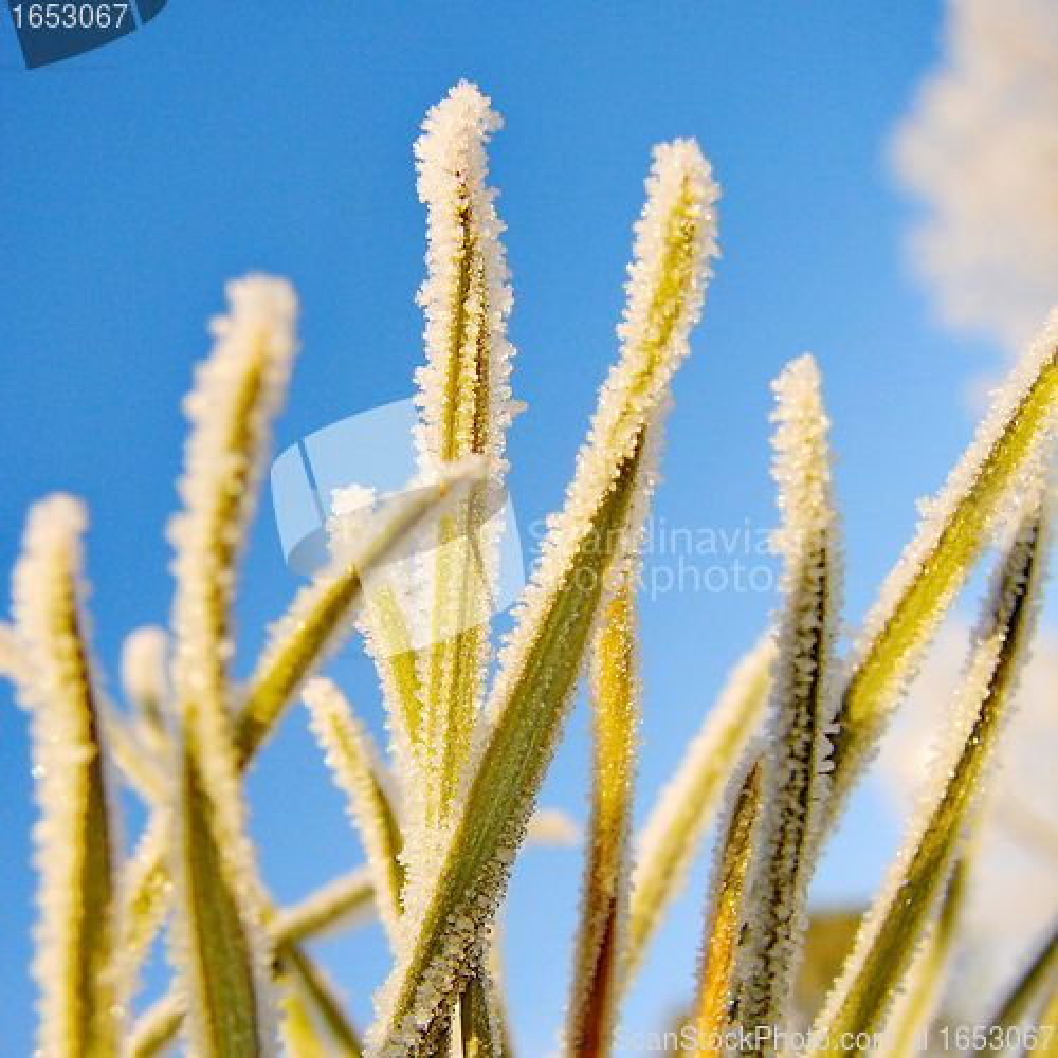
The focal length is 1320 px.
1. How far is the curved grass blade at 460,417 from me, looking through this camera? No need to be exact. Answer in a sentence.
The estimated depth of the curved grass blade at 460,417 from the camera is 11 cm.
